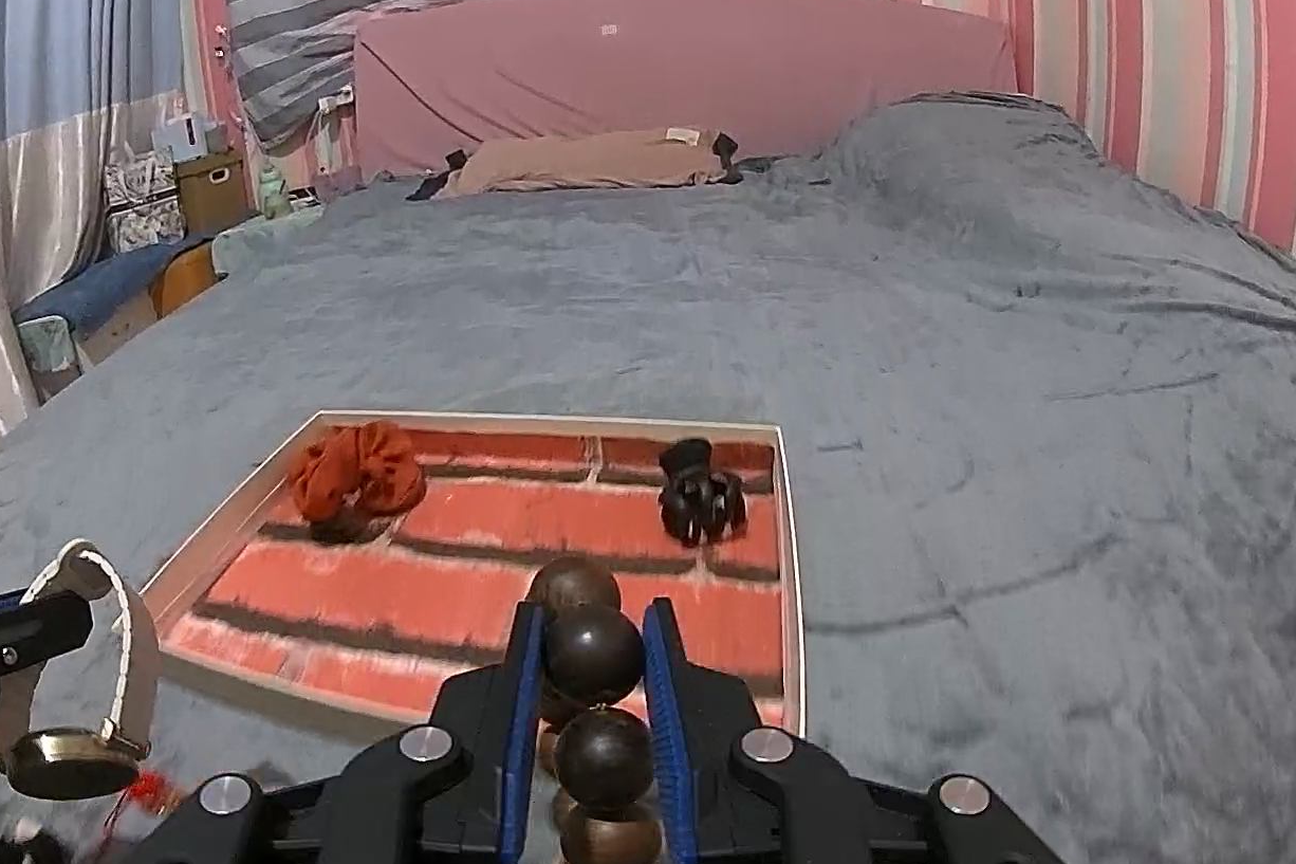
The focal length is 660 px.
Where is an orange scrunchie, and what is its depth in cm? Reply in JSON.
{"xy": [371, 462], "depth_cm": 38.6}
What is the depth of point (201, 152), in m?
1.74
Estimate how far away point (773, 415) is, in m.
0.48
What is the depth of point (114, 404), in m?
0.59
